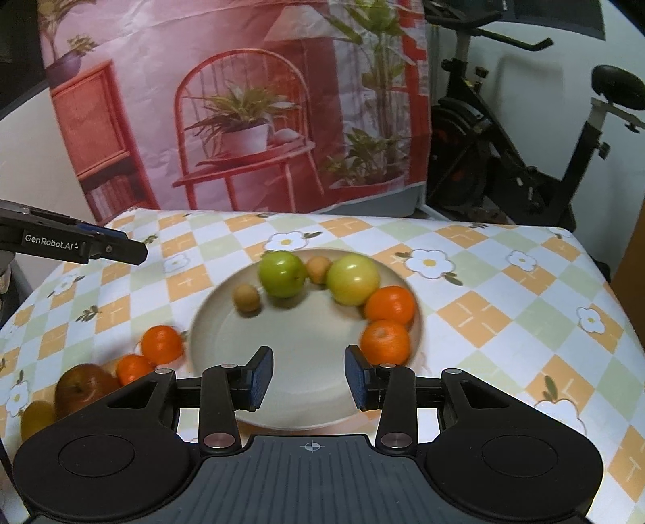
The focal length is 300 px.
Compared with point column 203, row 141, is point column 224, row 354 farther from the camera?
Nope
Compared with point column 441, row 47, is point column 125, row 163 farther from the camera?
Nope
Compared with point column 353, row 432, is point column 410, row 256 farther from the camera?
Yep
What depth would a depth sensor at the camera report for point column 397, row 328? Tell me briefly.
The camera is separated from point column 397, row 328 by 21.1 cm.
